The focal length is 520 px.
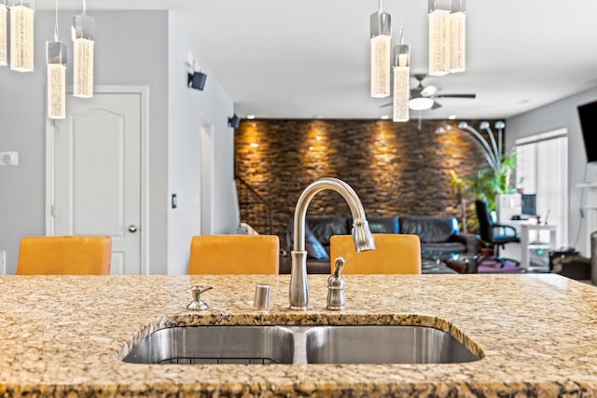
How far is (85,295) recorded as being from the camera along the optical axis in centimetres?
154

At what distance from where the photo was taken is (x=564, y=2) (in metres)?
3.89

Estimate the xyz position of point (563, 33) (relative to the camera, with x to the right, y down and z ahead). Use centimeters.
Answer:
(236, -148, 464)

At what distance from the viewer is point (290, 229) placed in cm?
542

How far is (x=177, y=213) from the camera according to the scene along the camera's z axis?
14.5ft

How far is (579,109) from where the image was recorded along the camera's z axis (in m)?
6.97

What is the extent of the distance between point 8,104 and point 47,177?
2.16ft

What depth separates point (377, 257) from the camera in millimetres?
2197

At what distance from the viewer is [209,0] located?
3842 mm

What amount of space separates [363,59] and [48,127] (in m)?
3.18

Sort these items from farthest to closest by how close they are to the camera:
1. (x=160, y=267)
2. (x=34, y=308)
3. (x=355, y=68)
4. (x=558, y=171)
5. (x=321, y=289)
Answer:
(x=558, y=171) > (x=355, y=68) > (x=160, y=267) > (x=321, y=289) > (x=34, y=308)

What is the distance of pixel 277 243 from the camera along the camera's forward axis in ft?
7.27

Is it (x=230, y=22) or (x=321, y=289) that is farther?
(x=230, y=22)

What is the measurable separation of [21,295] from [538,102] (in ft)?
27.1

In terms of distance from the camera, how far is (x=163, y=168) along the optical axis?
13.5 feet

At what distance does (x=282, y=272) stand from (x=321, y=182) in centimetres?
349

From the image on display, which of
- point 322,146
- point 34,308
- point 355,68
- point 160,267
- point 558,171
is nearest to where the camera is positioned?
point 34,308

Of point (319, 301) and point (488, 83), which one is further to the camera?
point (488, 83)

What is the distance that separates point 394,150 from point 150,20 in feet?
21.5

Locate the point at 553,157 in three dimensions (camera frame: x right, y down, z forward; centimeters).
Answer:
(409, -66, 835)

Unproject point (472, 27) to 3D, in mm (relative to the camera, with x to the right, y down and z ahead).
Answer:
(1490, -1470, 4465)

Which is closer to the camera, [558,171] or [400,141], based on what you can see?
[558,171]

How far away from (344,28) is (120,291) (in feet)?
11.6
